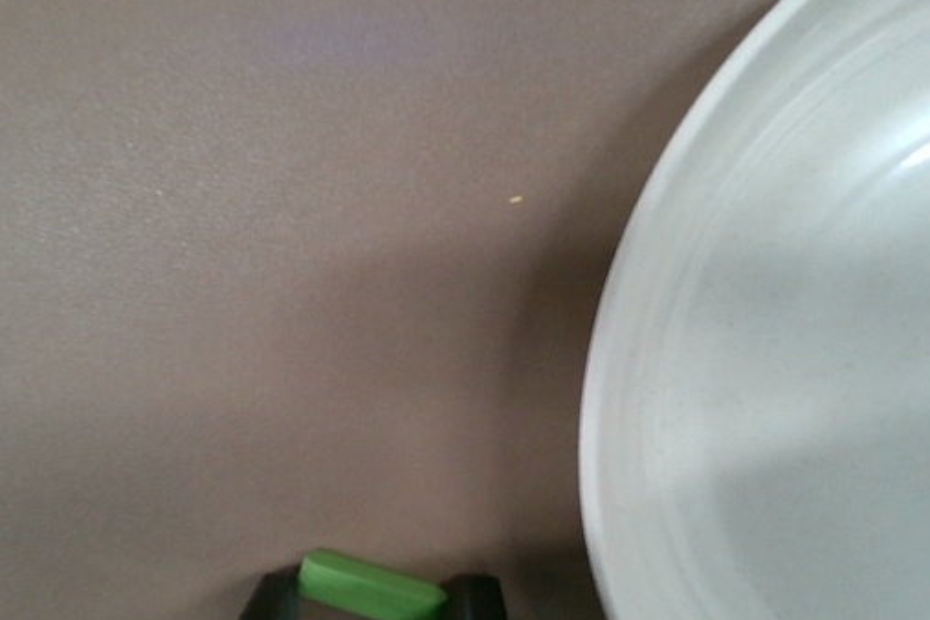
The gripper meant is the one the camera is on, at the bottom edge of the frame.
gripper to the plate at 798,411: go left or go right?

Right.

